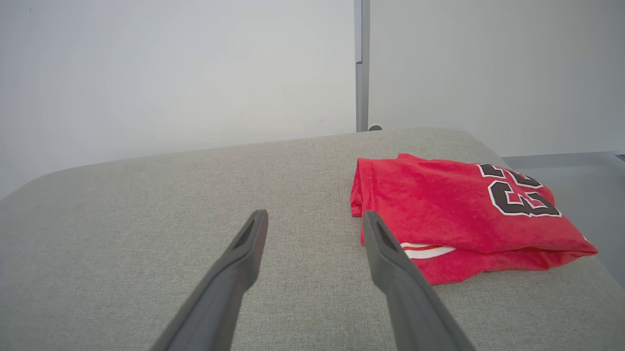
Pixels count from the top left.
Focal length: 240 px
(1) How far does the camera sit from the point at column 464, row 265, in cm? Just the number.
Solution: 24.9
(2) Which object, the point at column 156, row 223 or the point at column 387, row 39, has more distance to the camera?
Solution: point at column 387, row 39
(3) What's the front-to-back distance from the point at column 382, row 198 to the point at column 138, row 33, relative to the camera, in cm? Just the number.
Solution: 27.4
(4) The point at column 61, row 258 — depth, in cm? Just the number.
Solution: 32.6
